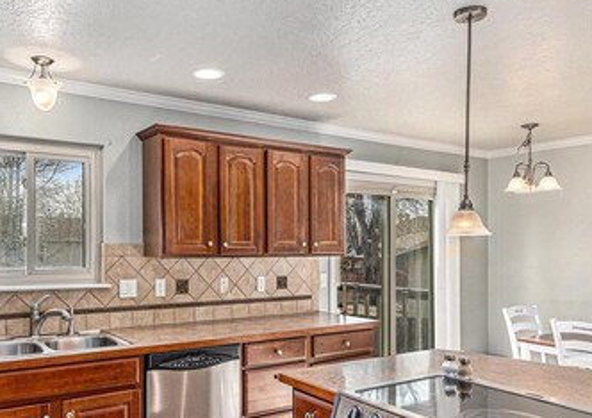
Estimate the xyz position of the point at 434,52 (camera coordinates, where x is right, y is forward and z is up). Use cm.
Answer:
(68, 285, 78)

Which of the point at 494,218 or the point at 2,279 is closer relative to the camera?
the point at 2,279

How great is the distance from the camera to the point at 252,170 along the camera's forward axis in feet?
11.4

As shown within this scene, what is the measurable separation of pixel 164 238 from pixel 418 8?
5.88ft

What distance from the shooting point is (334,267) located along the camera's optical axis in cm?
439

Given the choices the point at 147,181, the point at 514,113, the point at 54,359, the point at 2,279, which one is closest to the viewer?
the point at 54,359

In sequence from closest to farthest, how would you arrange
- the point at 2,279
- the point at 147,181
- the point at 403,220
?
the point at 2,279 < the point at 147,181 < the point at 403,220

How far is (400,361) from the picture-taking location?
2.23 meters

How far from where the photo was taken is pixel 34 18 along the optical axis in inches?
86.8

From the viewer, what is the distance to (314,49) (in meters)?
2.73

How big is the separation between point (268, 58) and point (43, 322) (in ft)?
6.33

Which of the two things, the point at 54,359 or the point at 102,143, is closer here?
the point at 54,359

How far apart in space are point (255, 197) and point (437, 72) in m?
1.31

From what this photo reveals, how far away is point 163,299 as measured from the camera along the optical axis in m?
3.28

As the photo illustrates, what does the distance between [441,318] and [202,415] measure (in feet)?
10.0

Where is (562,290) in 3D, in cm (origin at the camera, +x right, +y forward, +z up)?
(237, 500, -77)

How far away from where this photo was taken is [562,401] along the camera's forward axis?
171cm

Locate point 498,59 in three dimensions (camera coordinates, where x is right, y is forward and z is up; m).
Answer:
(1.03, 2.98, 0.76)

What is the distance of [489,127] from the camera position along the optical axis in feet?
14.9

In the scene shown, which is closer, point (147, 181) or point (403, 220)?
point (147, 181)

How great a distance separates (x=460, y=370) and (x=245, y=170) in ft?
6.43

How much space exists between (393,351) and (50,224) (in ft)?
10.5

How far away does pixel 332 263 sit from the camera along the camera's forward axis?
14.4 feet
